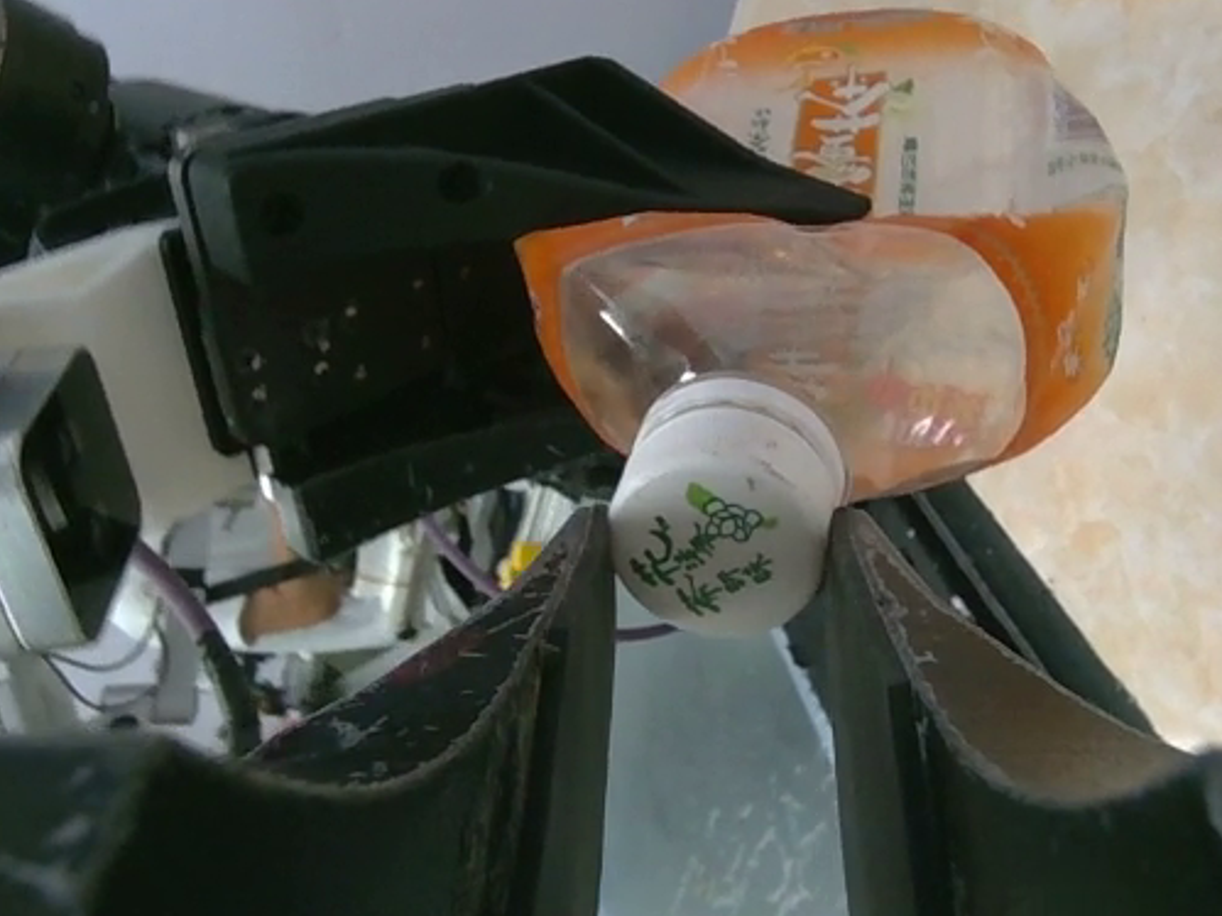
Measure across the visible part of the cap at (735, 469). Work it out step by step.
Physical size ≈ 3.4 cm
Edge pixels: (690, 628), (761, 383)
Size in pixels = √((761 - 690)² + (628 - 383)²) = 255 px
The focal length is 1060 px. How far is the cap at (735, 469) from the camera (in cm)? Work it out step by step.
Depth = focal length × physical size / size in pixels = 1060 × 3.4 / 255 = 14.1 cm
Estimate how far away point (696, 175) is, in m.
0.224
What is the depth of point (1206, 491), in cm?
34.4
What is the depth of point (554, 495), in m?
0.990
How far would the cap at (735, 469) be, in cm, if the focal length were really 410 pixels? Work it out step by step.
Depth = focal length × physical size / size in pixels = 410 × 3.4 / 255 = 5.5 cm
